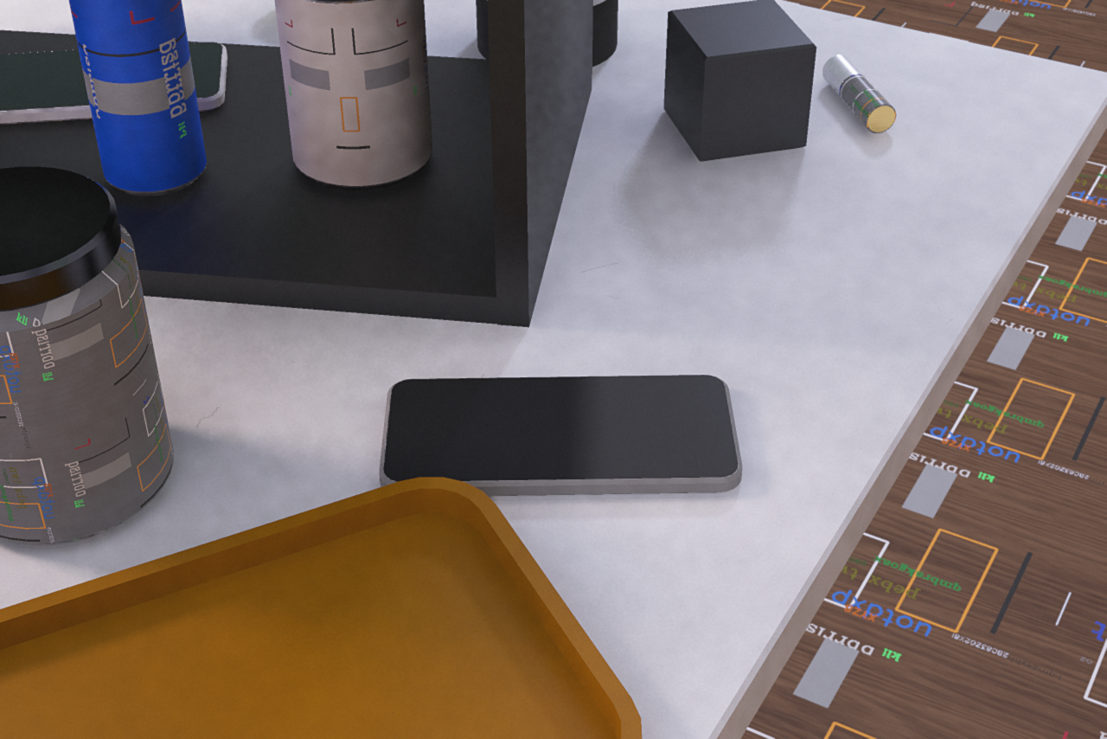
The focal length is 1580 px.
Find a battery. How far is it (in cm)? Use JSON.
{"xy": [859, 93], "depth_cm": 89.9}
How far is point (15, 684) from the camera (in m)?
0.57
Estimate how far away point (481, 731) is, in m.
0.55
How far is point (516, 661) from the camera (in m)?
0.57
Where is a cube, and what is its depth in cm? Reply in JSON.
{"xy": [738, 79], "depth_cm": 84.4}
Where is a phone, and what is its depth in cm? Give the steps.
Pixel: (564, 434)
Endpoints: (383, 438), (736, 433)
Size in the image = sqrt((736 - 383)^2 + (438 - 433)^2) = 353 px
Real size ≈ 15.0 cm
Depth = focal length * real size / size in the image = 1580 * 15.0 / 353 = 67.1 cm
